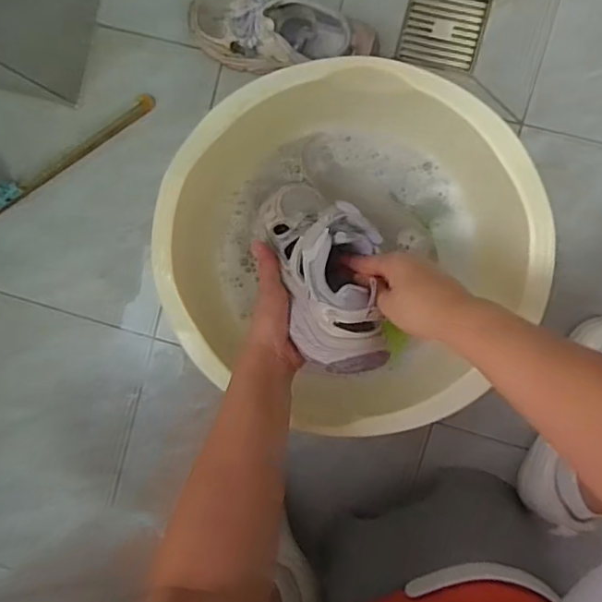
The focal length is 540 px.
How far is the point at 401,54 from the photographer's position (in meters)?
0.71

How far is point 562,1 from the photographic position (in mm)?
677

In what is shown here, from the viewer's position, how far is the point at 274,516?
46.6 centimetres

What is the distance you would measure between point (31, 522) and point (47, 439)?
0.451ft

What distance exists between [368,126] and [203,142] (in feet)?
0.70

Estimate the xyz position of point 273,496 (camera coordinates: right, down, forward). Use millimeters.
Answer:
(-24, 171, 472)

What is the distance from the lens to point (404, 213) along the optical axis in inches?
26.32

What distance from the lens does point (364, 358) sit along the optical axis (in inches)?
19.79

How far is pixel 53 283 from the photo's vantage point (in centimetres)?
85.5

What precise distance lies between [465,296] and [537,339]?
2.60 inches

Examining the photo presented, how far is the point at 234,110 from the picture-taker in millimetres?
569

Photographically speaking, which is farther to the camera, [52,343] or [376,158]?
[52,343]

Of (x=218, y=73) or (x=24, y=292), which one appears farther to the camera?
(x=24, y=292)

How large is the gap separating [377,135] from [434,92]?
13.0cm

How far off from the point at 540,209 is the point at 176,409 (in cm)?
58.1

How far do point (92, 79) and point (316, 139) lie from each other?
1.137 ft

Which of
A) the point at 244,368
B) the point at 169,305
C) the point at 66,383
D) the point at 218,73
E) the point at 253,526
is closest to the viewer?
the point at 253,526

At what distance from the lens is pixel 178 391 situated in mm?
823

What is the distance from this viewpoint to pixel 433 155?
0.65 m

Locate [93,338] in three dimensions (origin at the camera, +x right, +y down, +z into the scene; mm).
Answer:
(-309, 56, 798)

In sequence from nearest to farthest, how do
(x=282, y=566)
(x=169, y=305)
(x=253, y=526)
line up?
1. (x=253, y=526)
2. (x=169, y=305)
3. (x=282, y=566)

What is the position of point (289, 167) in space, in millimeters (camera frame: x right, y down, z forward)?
(-14, -167, 670)

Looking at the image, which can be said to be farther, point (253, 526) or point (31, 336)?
point (31, 336)
